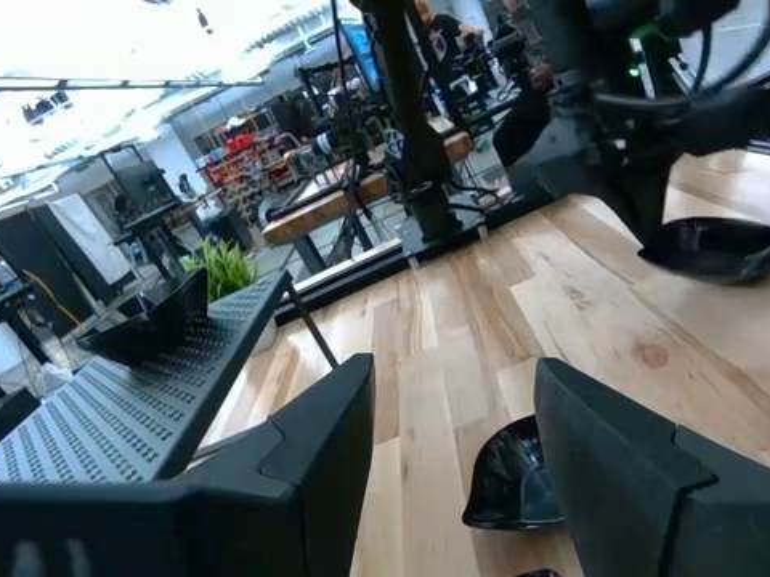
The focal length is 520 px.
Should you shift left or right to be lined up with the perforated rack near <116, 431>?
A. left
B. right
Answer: A
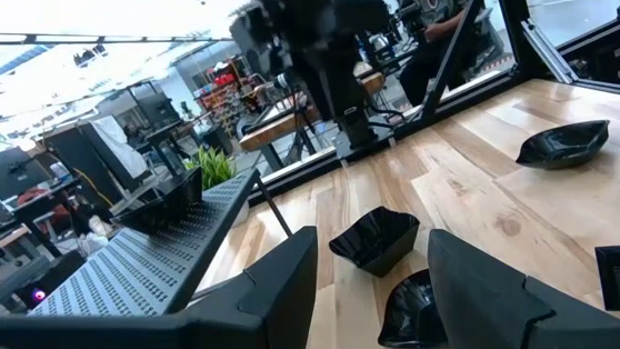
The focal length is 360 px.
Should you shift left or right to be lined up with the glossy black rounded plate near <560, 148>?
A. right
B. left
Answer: A
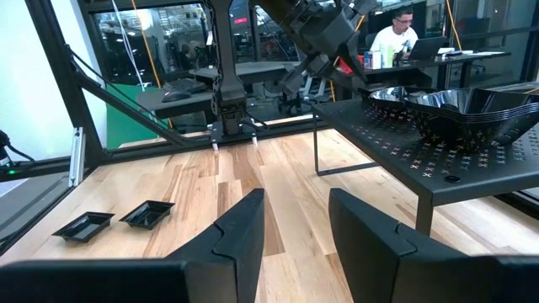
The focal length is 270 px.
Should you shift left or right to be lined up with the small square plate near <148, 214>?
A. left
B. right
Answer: A
